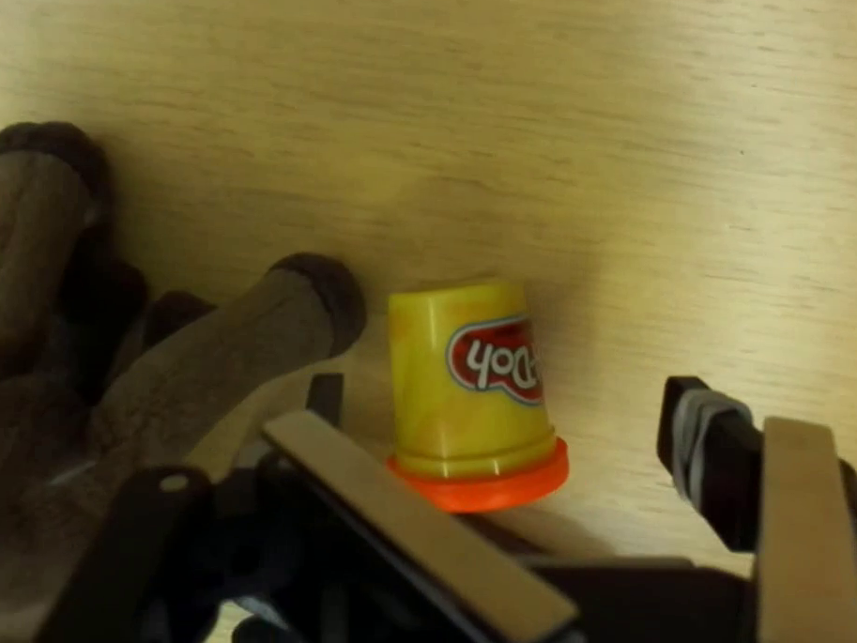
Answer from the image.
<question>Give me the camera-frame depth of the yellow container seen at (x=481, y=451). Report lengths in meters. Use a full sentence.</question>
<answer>The estimated depth of the yellow container seen at (x=481, y=451) from the camera is 0.181 m.</answer>
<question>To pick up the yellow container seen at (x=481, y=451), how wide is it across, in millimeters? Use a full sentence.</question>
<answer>The width across the yellow container seen at (x=481, y=451) works out to 40 mm.</answer>
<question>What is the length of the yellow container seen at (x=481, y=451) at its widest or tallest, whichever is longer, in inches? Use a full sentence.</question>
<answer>At its longest, the yellow container seen at (x=481, y=451) measures roughly 2.3 in.</answer>
